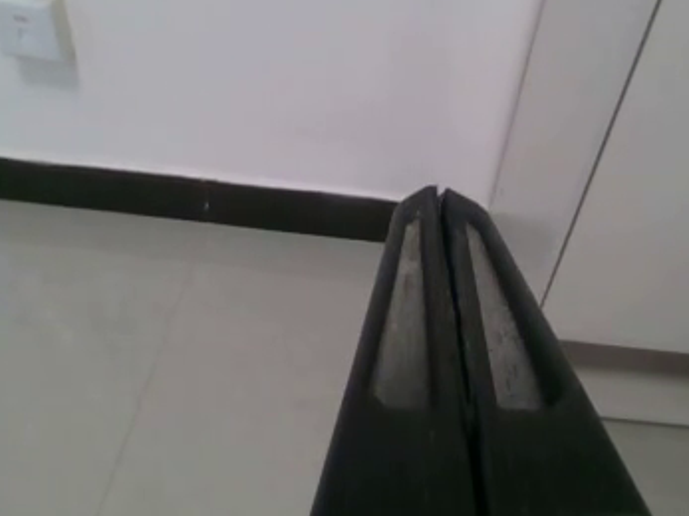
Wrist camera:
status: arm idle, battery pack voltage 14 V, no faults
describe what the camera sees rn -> A closed gripper points out over a pale tiled floor, with a wall on the far side and a smooth panel to the right.
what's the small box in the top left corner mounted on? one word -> Wall
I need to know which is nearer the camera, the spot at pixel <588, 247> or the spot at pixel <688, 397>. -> The spot at pixel <588, 247>.
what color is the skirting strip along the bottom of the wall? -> The skirting strip is black.
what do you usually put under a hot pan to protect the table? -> a trivet
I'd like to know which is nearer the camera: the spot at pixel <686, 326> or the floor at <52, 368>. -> The spot at pixel <686, 326>.
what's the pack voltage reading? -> 14 V
